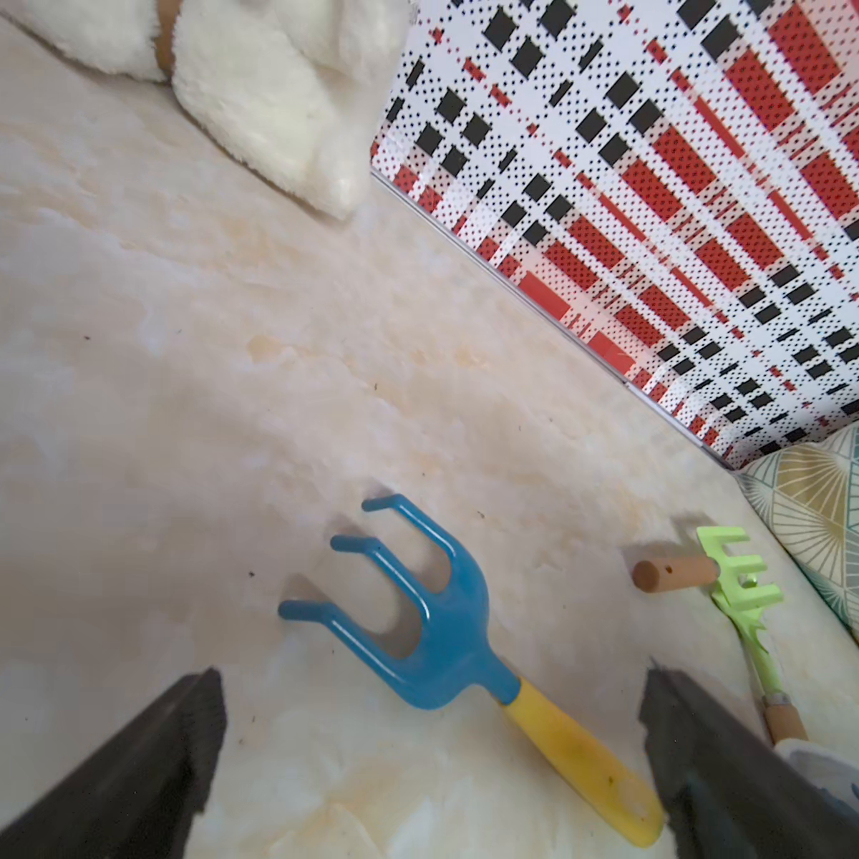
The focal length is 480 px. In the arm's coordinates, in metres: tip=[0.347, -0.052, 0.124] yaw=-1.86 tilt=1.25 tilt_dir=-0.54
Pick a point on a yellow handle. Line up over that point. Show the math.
Yellow handle: at (625, 800)
Going straight down, the gripper lands at: (234, 767)
Offset right in the picture ≈ 0.182 m
Offset up in the picture ≈ -0.004 m
Picture right, in the arm's axes = (cos(yaw), sin(yaw)) = (cos(-1.86), sin(-1.86)) = (-0.285, -0.958)
Picture up, in the arm's axes = (-sin(yaw), cos(yaw)) = (0.958, -0.285)
Move = offset right * picture right + offset up * picture up = 0.182 * (-0.285, -0.958) + (-0.004) * (0.958, -0.285) = (-0.056, -0.173) m
Goal = tip + move = (0.347, -0.052) + (-0.056, -0.173) = (0.291, -0.225) m
Length of the move = sqrt((-0.056)^2 + (-0.173)^2) = 0.182 m
Lined up before the move (within 0.02 m)? 0.182 >= 0.02, so no
